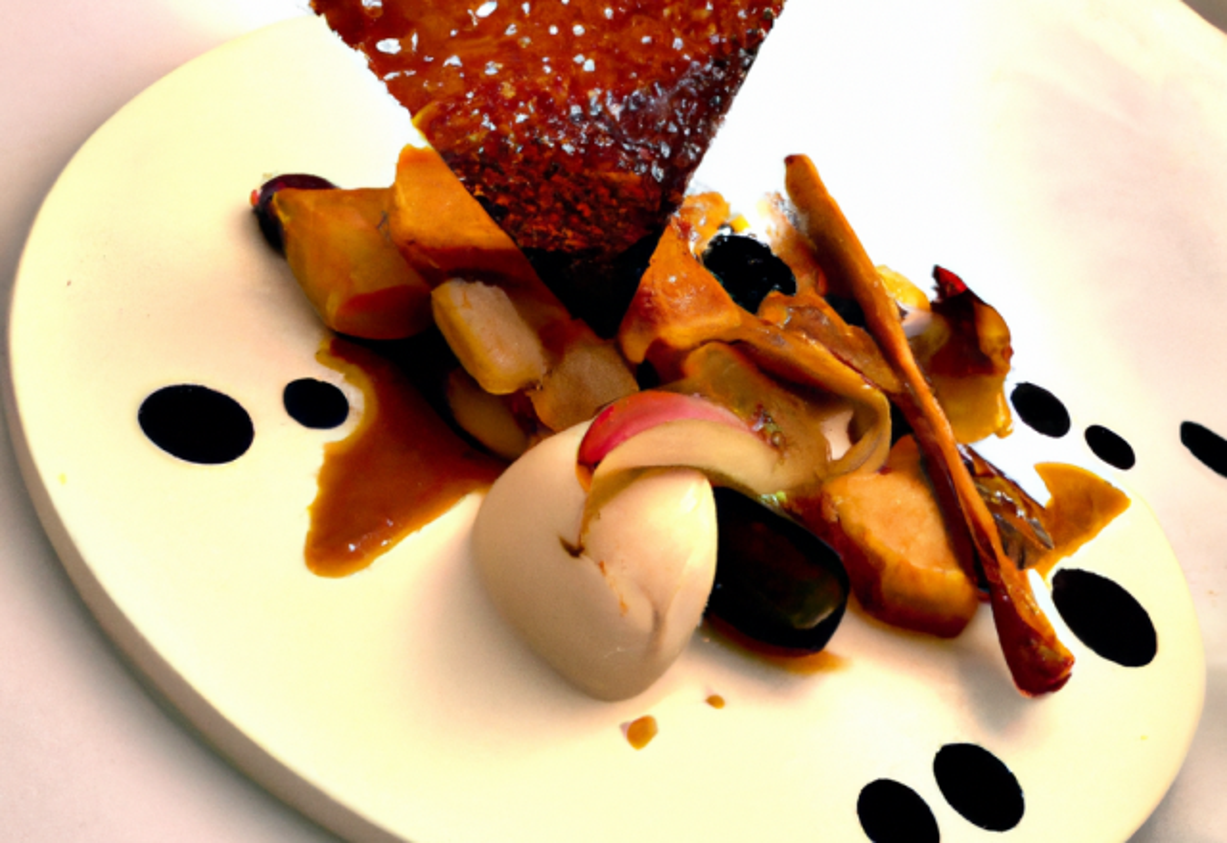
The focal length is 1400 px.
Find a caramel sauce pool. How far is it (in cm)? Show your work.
Position in the image: (386, 468)
Endpoints: (359, 569), (407, 380)
Size in the image = sqrt((407 - 359)**2 + (569 - 380)**2) = 195 px
Physical size ~ 3.7 cm
Distance = focal length * physical size / size in the image = 1400 * 3.7 / 195 = 26.6 cm
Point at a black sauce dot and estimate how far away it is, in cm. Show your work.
Position in the image: (196, 424)
Endpoints: (138, 410), (254, 437)
Size in the image = sqrt((254 - 138)**2 + (437 - 410)**2) = 119 px
Physical size ~ 2.1 cm
Distance = focal length * physical size / size in the image = 1400 * 2.1 / 119 = 24.7 cm
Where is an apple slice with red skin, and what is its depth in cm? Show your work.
Position in the image: (675, 445)
Endpoints: (583, 437), (779, 453)
Size in the image = sqrt((779 - 583)**2 + (453 - 437)**2) = 197 px
Physical size ~ 3.4 cm
Distance = focal length * physical size / size in the image = 1400 * 3.4 / 197 = 24.2 cm
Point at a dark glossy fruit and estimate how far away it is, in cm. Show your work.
Position in the image: (775, 577)
Endpoints: (716, 489), (825, 644)
Size in the image = sqrt((825 - 716)**2 + (644 - 489)**2) = 189 px
Physical size ~ 3.6 cm
Distance = focal length * physical size / size in the image = 1400 * 3.6 / 189 = 26.7 cm
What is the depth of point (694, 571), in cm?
24.2
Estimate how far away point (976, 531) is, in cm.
28.8
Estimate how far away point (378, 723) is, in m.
0.230
